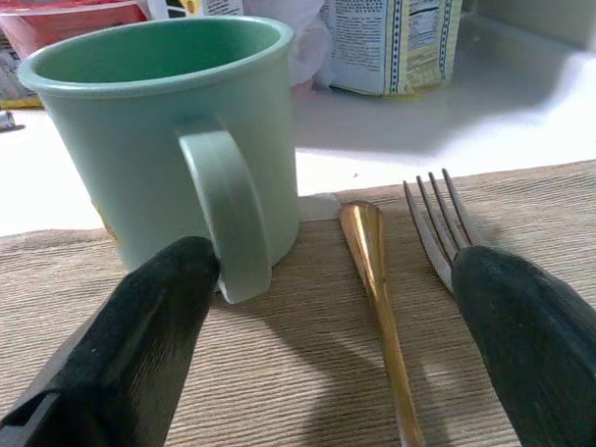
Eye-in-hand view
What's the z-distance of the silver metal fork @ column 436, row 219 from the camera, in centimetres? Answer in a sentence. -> The distance from the camera to the silver metal fork @ column 436, row 219 is 16.4 cm.
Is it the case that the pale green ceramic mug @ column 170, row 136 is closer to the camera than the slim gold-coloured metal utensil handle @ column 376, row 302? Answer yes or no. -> yes
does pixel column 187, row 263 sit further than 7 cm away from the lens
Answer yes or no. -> yes
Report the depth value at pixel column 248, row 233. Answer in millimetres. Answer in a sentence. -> The depth of pixel column 248, row 233 is 95 mm.
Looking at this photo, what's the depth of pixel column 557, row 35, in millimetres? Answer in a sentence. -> In camera coordinates, pixel column 557, row 35 has a depth of 257 mm.
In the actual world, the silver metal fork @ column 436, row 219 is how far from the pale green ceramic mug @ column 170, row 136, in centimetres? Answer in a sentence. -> The estimated distance from the pale green ceramic mug @ column 170, row 136 to the silver metal fork @ column 436, row 219 is 11.0 cm.
